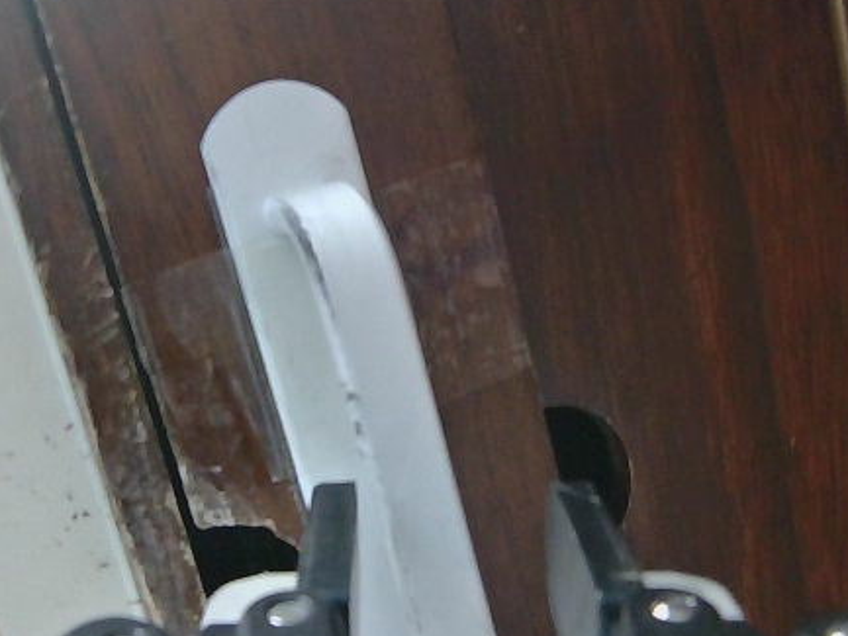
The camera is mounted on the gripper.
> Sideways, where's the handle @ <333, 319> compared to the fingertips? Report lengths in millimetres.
left: 21
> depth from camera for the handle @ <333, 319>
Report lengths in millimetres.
157
